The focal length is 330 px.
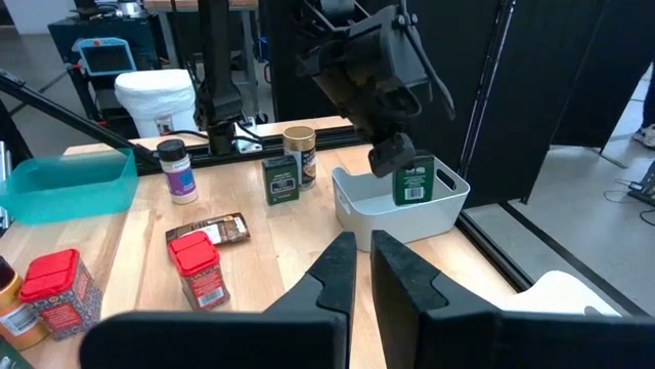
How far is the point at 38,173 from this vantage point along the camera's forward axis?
1.979 feet

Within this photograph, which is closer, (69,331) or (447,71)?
(69,331)

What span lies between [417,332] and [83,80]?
299.9cm

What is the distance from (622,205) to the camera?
2016mm

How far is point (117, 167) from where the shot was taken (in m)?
0.642

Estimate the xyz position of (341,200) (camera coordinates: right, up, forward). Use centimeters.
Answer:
(1.8, -2.2, 51.5)

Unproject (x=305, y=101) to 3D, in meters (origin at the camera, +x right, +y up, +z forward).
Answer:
(-0.113, 0.387, 1.522)

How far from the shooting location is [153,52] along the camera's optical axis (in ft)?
7.754

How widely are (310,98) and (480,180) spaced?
104.0 centimetres

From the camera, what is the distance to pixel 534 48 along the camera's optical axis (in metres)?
1.434

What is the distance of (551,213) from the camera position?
1938mm

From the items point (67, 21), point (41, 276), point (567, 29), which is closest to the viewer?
point (41, 276)

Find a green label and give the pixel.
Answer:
[411,182]

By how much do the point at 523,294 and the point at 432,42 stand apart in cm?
121.3

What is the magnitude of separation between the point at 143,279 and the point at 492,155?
1726mm

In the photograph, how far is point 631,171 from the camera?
2350mm

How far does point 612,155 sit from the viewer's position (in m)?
2.555

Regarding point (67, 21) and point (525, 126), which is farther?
point (67, 21)
